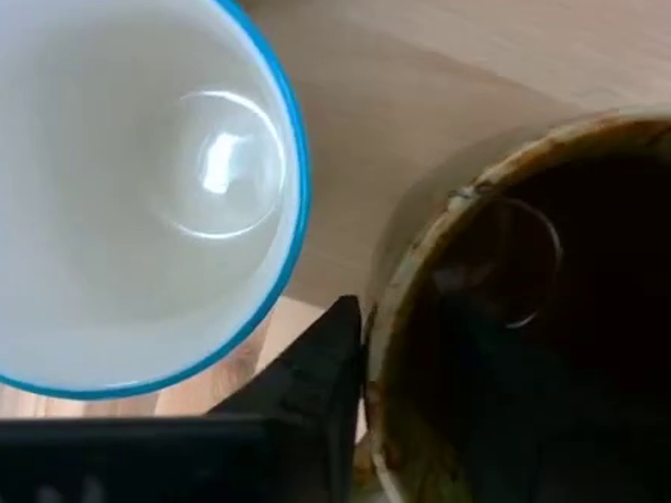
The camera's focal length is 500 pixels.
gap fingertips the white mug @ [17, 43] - 9 cm
